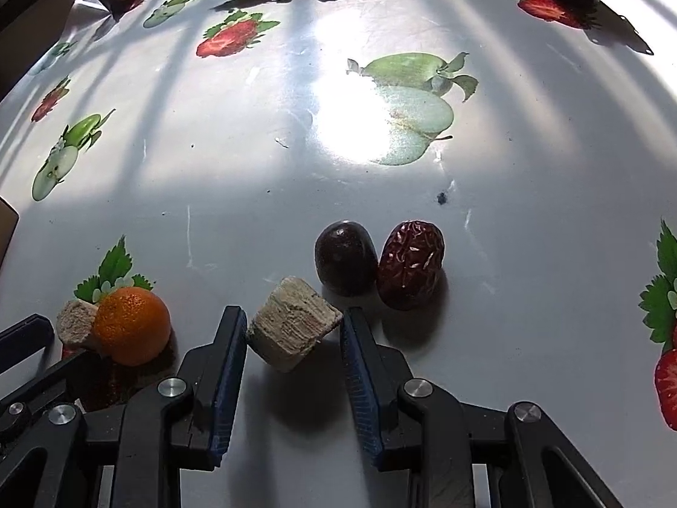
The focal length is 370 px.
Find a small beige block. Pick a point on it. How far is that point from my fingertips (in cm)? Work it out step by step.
Where the fingertips would meet: pixel (292, 322), depth ≈ 12.9 cm
Small beige block: pixel (293, 319), depth ≈ 10.5 cm
Ahead = object depth − fingertip depth = 10.5 − 12.9 = -2.4 cm
Right of the fingertips ≈ 0.0 cm
Down from the fingertips ≈ -0.8 cm
Total distance = √(ahead² + right² + down²) = √((-2.4)² + 0.0² + (-0.8)²) = 2.5 cm
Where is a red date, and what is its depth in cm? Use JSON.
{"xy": [407, 276], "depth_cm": 11.3}
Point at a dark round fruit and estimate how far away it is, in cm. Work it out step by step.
Pixel: (343, 249)
Edge pixels: (336, 223), (354, 295)
Size in pixels = √((354 − 336)² + (295 − 223)²) = 74 px
Real size ≈ 2.6 cm
Depth = focal length × real size / size in pixels = 370 × 2.6 / 74 = 13.0 cm
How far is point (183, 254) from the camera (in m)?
0.168
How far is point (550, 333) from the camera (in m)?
0.099
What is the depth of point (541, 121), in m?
0.145
